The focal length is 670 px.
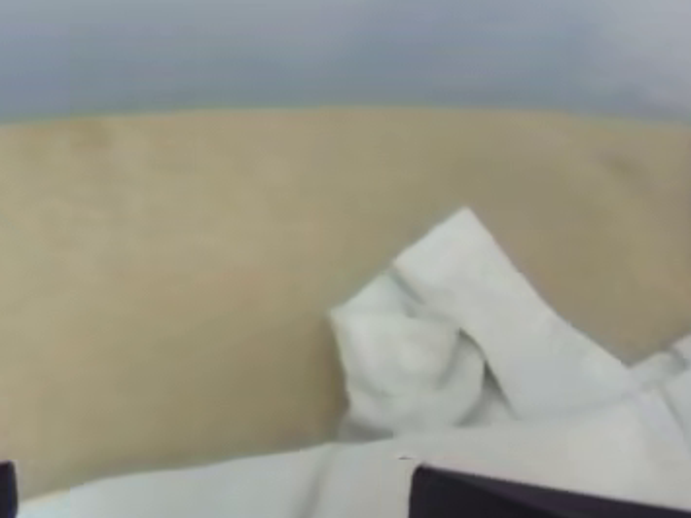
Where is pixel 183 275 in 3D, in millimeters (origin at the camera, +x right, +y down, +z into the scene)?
(-61, 6, 248)

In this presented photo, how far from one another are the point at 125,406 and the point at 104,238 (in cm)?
7.1

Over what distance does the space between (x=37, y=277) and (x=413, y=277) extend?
0.14m

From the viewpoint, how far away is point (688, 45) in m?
0.47

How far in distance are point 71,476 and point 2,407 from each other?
0.03 m

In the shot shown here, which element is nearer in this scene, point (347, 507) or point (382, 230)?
point (347, 507)

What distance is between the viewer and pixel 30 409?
20.0 cm

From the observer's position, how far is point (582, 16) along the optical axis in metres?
0.41

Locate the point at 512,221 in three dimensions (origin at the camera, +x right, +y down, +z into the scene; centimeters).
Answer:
(8.1, -1.9, 31.8)

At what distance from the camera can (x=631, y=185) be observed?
0.37 meters

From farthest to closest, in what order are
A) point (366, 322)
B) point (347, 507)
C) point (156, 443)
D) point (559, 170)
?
point (559, 170)
point (366, 322)
point (156, 443)
point (347, 507)

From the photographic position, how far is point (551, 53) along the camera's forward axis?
423mm

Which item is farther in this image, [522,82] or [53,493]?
[522,82]

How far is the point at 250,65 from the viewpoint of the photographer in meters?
0.35

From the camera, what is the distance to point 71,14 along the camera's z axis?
281mm

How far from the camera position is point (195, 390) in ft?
0.73

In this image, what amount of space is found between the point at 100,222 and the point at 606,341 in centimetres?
22.7

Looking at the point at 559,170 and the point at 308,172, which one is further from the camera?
the point at 559,170

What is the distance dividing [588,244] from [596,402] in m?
0.10

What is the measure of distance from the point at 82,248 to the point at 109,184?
0.04 m

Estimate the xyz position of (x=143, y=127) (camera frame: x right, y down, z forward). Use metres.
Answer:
(-0.089, -0.060, 0.287)

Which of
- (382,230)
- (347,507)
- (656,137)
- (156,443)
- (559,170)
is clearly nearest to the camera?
(347,507)

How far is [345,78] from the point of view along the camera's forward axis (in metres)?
0.38
